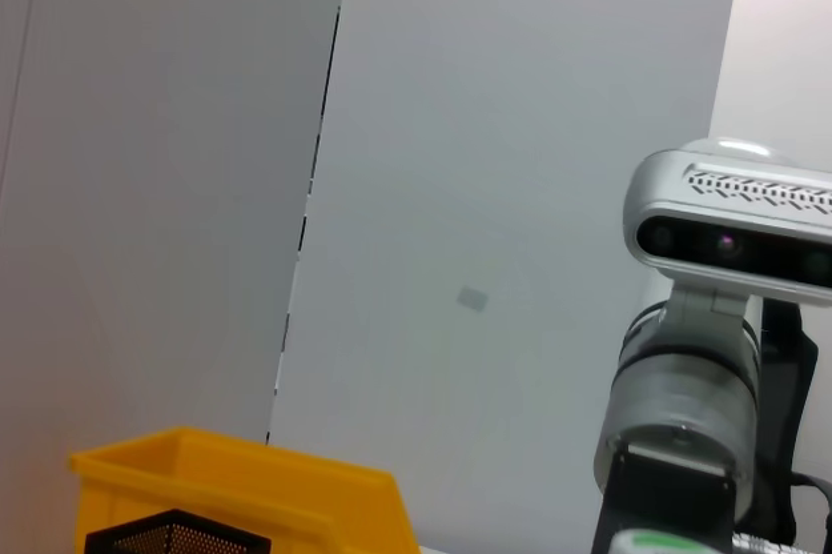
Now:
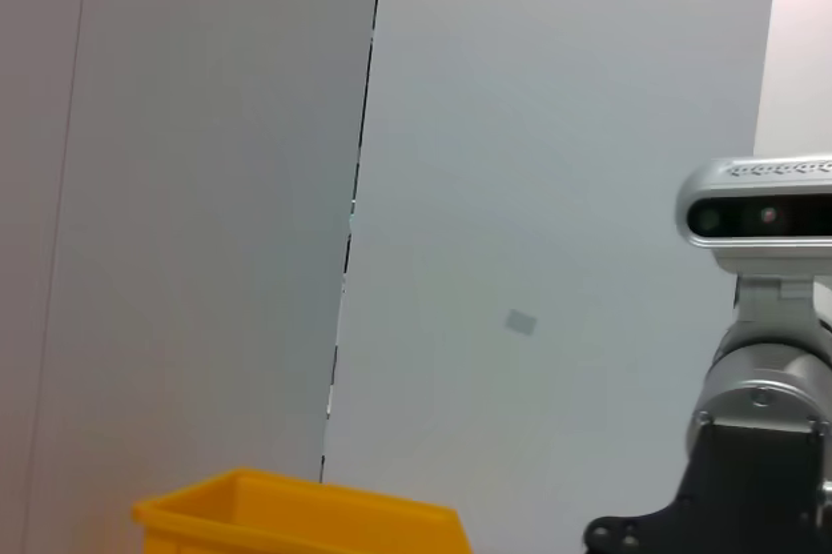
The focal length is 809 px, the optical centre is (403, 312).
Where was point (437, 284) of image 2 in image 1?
[393, 257]
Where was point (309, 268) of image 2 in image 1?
[265, 233]
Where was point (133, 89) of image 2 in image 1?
[90, 36]
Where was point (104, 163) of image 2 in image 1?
[56, 108]
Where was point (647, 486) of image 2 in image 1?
[585, 465]
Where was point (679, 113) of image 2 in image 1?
[638, 102]
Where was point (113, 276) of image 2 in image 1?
[61, 224]
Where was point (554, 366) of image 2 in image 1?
[503, 344]
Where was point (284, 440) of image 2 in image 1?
[231, 403]
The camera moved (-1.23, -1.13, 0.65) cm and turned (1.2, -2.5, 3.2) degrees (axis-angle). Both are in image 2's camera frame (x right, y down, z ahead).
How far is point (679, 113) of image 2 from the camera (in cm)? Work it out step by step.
Match in image 1: (638, 102)
Lens distortion: small
Corrected for the turn = (638, 102) rotated by (-1.2, 2.5, -3.2) degrees = (664, 103)
Disparity in x = 664 − 679 = -15 px
Pixels from centre = 664 − 403 = 261 px
Depth = (focal length × move right − pixels from centre × move ahead) / disparity = (809 × (-1.23) − 261 × 0.65) / (-15) = (-995.07 − 169.65) / (-15) = -1164.72 / (-15) = 77.6 cm
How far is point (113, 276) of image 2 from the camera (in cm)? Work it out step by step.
Match in image 1: (61, 224)
Lens distortion: small
Corrected for the turn = (61, 224) rotated by (-1.2, 2.5, -3.2) degrees = (99, 260)
Disparity in y = 260 − 276 = -16 px
Pixels from centre = 260 − 312 = -52 px
Depth = (focal length × move down − pixels from centre × move ahead) / disparity = (809 × (-1.13) − (-52) × 0.65) / (-16) = (-914.17 − (-33.8)) / (-16) = -880.37 / (-16) = 55.0 cm
